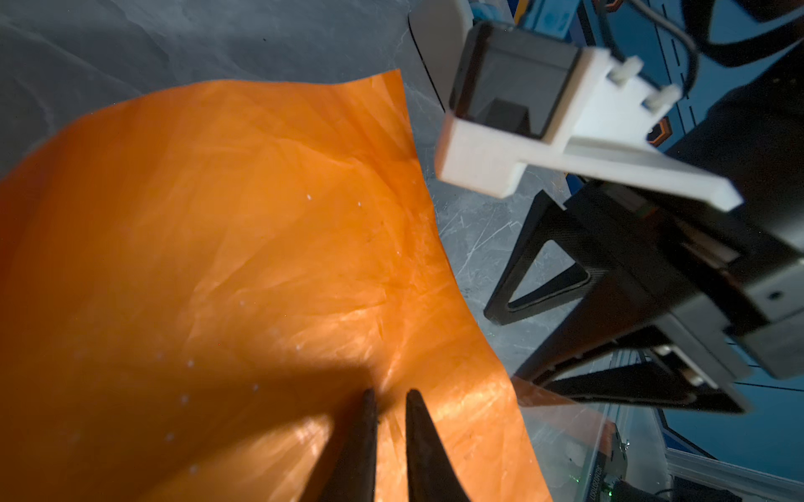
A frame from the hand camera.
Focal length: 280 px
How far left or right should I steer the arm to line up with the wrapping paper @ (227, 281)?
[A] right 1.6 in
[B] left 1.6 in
B
